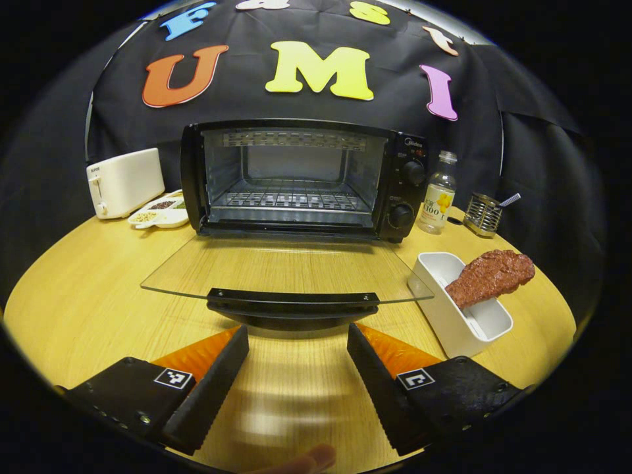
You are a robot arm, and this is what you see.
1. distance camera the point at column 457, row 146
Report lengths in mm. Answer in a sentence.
The distance between the lens and the point at column 457, row 146 is 597 millimeters.
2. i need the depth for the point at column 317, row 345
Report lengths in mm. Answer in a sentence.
Seen from the camera, the point at column 317, row 345 lies at a depth of 160 millimeters.
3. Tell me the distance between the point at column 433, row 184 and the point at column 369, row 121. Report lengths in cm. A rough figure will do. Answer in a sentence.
The estimated distance from the point at column 369, row 121 to the point at column 433, row 184 is 36 centimeters.
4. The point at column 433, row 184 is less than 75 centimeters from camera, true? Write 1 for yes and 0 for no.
1
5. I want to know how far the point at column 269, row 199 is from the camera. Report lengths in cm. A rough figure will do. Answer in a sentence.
Relative to the camera, the point at column 269, row 199 sits at a depth of 34 centimeters.
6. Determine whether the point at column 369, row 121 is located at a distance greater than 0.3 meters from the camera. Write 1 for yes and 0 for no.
1
